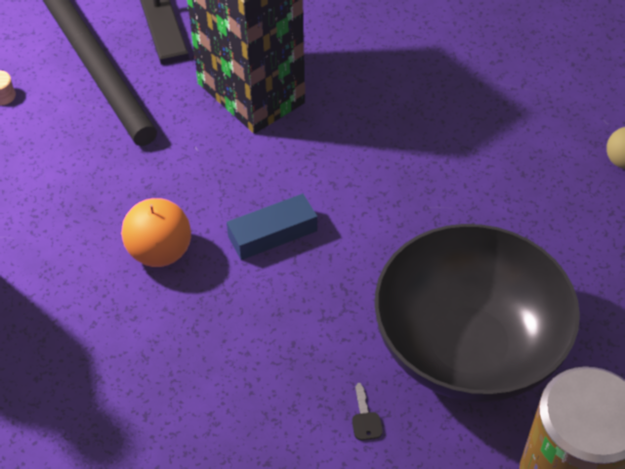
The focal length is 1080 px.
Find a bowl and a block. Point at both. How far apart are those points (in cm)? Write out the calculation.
Bowl: at (476, 312), depth ≈ 91.9 cm
Block: at (271, 226), depth ≈ 95.5 cm
Gap in the image plane ≈ 18.9 cm
Depth gap = 95.5 - 91.9 = 3.6 cm
Distance = √(gap in the image plane² + depth gap²) = √(18.9² + 3.6²) = 19.2 cm
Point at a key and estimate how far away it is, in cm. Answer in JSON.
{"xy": [365, 419], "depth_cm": 85.9}
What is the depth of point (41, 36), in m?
1.14
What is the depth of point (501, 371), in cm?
88.2
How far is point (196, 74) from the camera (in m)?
1.08
